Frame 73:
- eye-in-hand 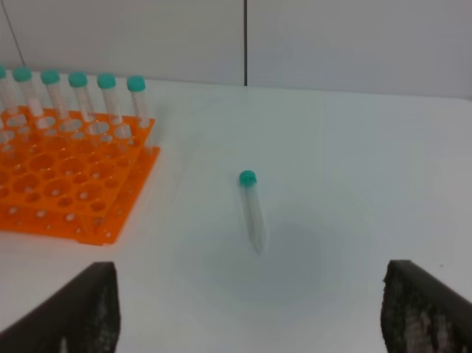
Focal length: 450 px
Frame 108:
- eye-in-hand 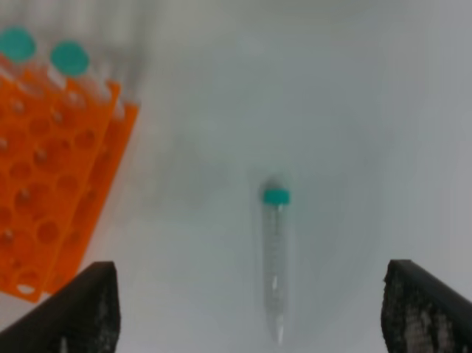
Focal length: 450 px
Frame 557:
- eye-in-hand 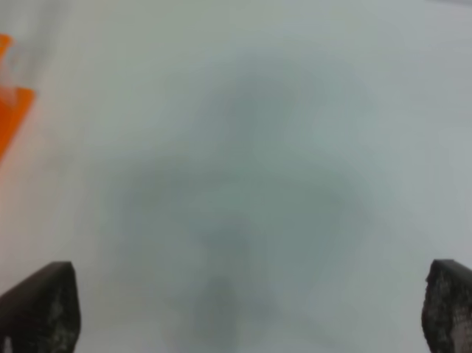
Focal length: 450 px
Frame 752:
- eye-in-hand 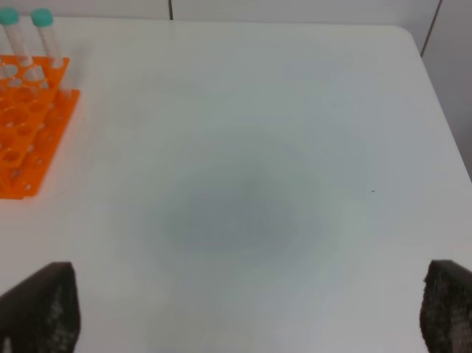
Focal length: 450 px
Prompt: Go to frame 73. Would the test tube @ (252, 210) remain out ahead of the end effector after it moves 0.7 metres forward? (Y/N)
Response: N.

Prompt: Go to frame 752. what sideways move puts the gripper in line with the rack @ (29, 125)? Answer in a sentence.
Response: Laterally, the rack @ (29, 125) lies away from the gripper tips by 0.195 metres to the left.

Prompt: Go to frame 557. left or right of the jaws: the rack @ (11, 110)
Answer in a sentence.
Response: To grasp the rack @ (11, 110), the jaws have to slide left.

